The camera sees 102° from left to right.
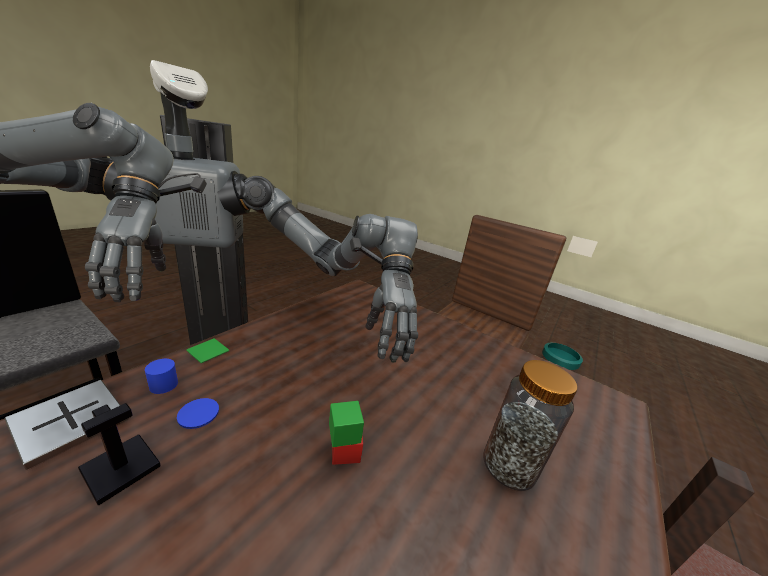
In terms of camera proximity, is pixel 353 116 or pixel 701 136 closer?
pixel 701 136

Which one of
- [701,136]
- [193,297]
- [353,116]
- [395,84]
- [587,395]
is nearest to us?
[587,395]

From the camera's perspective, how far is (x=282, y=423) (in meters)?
0.608

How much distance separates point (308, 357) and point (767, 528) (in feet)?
6.866

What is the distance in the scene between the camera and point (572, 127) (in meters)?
3.051

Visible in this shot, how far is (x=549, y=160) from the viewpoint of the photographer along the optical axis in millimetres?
3235

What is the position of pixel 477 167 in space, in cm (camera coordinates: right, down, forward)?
(110.2, -142.0, 366.6)

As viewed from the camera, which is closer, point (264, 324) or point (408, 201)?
point (264, 324)

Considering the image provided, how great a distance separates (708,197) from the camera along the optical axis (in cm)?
265.0

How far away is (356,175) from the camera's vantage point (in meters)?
4.705

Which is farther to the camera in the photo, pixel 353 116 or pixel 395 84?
pixel 353 116

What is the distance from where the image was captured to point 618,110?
9.270 feet

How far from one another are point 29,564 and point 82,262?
10.558 ft

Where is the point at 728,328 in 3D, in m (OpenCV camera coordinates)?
(3.103, 0.365, 2.802)

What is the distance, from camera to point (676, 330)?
2.971 metres

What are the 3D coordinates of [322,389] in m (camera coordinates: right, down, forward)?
(-0.139, 0.229, 0.703)

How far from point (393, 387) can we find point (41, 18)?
443.9cm

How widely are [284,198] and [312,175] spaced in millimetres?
4677

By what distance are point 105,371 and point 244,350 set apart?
4.661 ft

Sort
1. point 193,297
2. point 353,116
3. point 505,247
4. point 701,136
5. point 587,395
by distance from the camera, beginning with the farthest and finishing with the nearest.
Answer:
1. point 353,116
2. point 701,136
3. point 505,247
4. point 193,297
5. point 587,395

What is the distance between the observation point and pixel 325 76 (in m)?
4.538

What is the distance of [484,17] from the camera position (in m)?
3.219

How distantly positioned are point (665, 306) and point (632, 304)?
0.250 m
